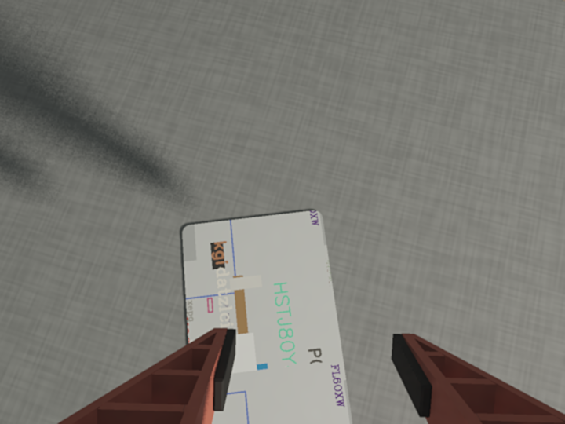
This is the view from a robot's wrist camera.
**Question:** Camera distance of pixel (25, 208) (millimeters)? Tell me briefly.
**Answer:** 202mm.

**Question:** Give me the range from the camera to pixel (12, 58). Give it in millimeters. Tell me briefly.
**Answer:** 223mm from the camera.

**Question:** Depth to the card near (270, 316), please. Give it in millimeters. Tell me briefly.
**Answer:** Roughly 187mm from the viewpoint.

